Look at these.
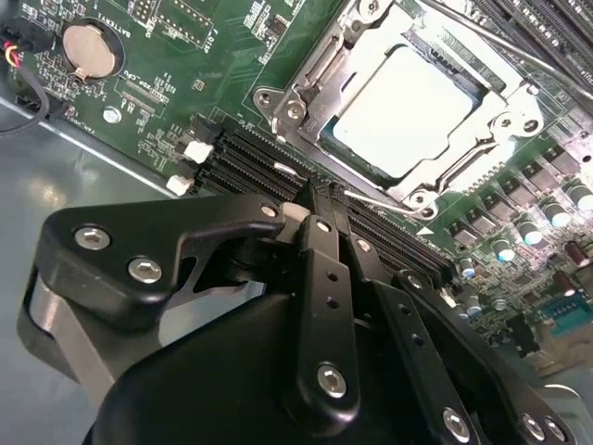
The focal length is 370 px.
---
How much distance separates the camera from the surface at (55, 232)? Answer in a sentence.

Its depth is about 6.7 centimetres.

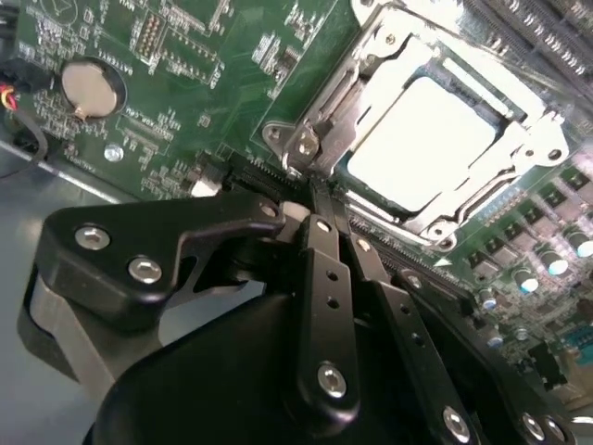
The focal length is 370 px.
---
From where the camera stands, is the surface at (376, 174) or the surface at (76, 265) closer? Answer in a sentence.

It looks like the surface at (76, 265) is nearer.

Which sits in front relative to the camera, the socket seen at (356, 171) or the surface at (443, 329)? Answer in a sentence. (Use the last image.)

The surface at (443, 329) sits closer.

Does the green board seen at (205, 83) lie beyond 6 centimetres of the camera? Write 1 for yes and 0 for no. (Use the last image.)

1

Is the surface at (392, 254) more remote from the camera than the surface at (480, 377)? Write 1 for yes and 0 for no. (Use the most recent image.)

1

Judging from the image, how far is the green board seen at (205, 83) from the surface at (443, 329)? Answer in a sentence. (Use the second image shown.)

It comes to 11.5 centimetres.

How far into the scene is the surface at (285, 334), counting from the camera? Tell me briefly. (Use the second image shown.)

Roughly 7.7 centimetres from the viewpoint.

